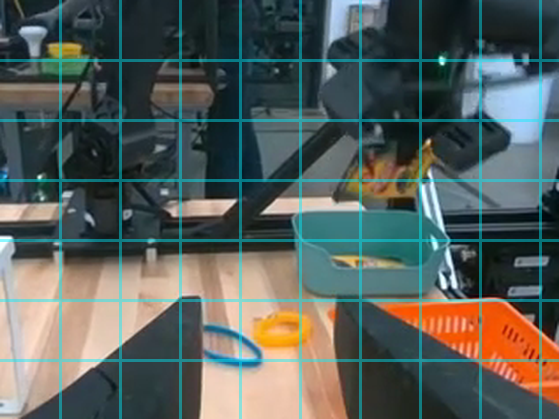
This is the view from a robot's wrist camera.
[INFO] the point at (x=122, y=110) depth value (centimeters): 60.0
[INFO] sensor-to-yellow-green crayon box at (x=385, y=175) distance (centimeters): 50.3
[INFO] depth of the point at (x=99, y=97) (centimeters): 60.5
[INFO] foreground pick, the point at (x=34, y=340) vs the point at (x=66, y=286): point at (x=34, y=340)
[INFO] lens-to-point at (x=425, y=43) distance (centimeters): 43.5
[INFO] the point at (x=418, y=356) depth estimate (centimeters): 8.0
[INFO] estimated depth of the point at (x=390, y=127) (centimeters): 48.5
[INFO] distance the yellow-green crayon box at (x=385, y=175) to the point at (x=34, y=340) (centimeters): 34.4
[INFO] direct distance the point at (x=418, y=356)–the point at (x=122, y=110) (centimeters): 56.7
